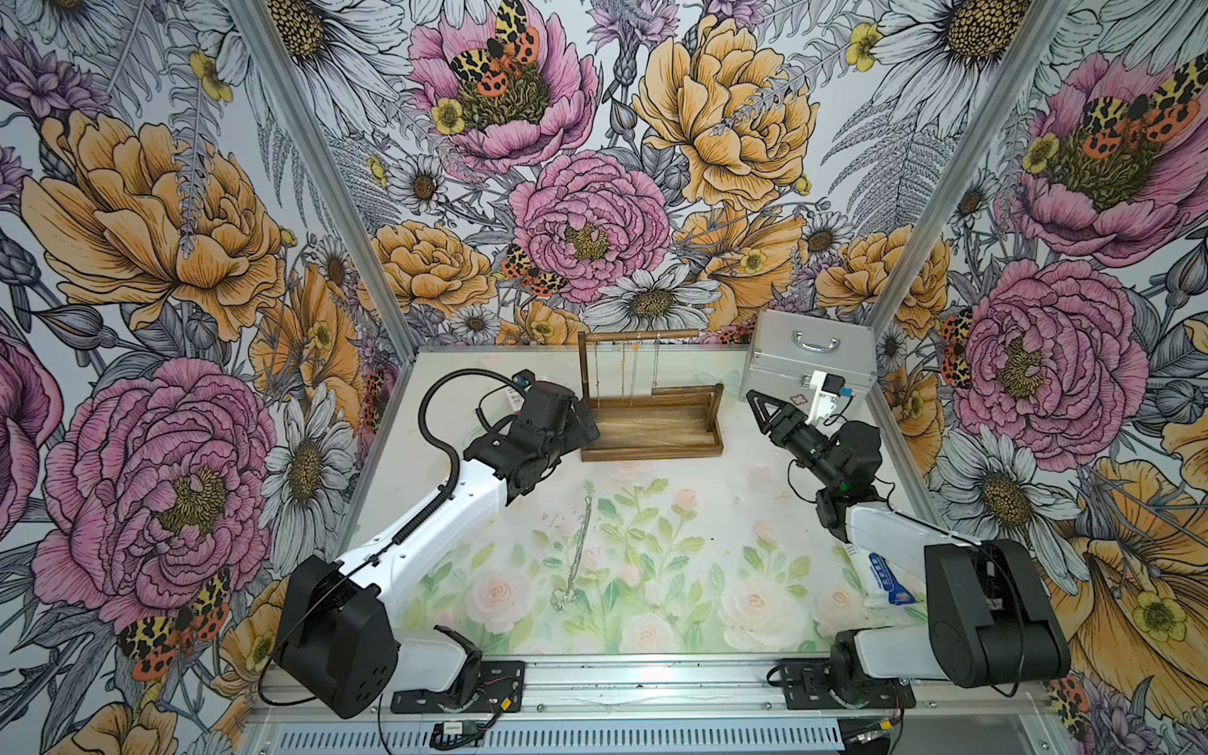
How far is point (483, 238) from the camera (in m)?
1.032
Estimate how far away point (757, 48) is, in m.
0.780
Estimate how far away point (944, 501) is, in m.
0.987
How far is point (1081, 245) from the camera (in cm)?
69.5
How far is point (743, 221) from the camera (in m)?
1.008
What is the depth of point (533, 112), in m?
0.850
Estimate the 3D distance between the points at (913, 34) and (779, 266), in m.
0.447
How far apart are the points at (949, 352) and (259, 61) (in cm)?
132.7
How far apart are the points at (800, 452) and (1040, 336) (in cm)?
42.1
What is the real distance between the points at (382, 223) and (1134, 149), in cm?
122.9
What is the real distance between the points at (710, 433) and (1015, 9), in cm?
86.2
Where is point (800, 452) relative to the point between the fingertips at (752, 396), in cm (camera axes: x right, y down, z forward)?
5.3, 8.7, -8.3
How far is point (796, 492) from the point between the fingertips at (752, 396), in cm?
17.8
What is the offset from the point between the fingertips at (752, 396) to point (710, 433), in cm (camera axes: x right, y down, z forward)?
-3.3, 8.4, 22.0
